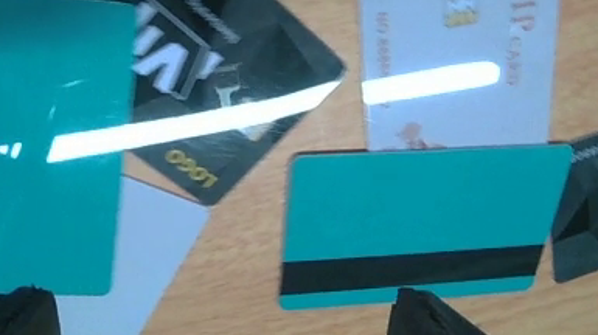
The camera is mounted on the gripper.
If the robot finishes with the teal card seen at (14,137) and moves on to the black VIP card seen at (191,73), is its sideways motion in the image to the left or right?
right
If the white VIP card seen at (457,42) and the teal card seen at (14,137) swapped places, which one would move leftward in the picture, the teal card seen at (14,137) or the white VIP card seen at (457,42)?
the white VIP card
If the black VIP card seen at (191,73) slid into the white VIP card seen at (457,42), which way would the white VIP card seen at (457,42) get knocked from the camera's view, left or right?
right
